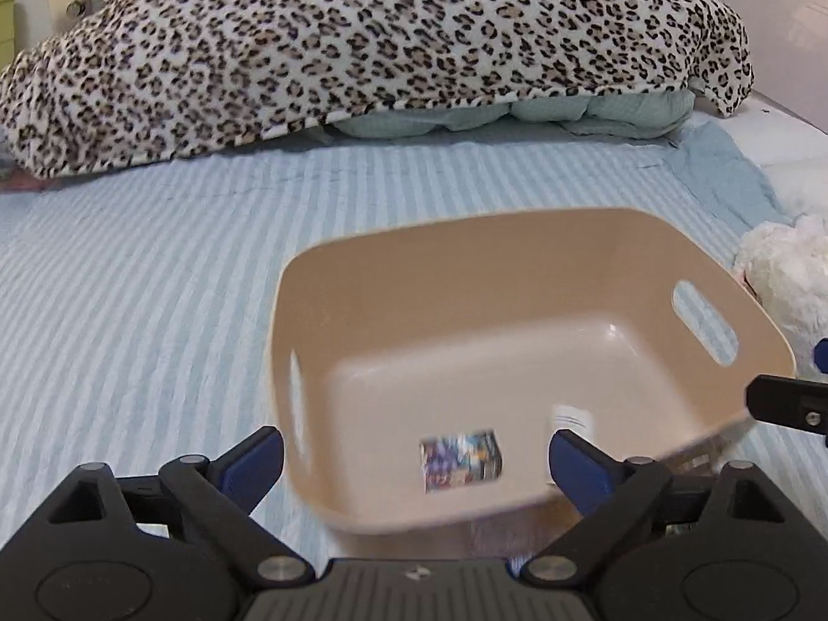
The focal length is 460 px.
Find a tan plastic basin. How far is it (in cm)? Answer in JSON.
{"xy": [392, 266], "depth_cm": 32.3}
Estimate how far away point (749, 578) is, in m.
0.05
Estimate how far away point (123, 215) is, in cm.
53.0
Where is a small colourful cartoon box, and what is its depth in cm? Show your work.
Location: (460, 459)
Edge pixels: (422, 466), (502, 456)
Size in the image = √((502 − 422)² + (466 − 456)²) = 81 px
True size ≈ 5.5 cm
Distance = focal length × true size ÷ size in the image = 460 × 5.5 ÷ 81 = 31.2 cm
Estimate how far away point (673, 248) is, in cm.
31.7
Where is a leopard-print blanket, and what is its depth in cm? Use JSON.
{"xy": [368, 31], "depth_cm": 55.5}
